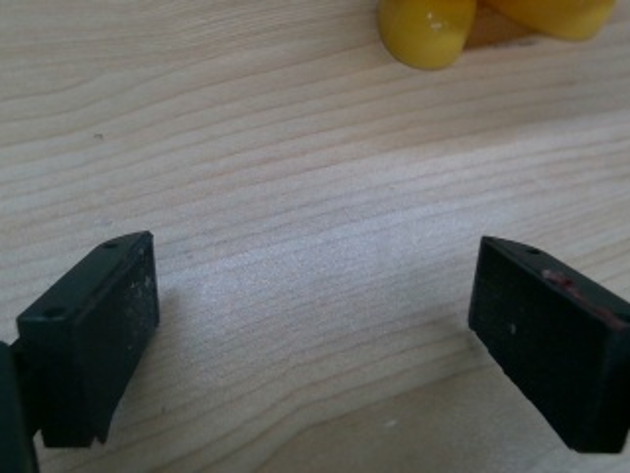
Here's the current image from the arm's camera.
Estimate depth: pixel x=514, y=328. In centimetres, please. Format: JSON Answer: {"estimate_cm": 8.2}
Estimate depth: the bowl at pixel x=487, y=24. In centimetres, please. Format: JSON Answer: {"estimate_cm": 16.9}
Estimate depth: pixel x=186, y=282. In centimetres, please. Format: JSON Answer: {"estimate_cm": 10.5}
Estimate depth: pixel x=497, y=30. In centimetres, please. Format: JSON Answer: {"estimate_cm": 16.8}
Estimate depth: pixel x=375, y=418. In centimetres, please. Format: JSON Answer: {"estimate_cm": 9.6}
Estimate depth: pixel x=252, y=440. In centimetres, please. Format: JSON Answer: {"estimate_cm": 9.0}
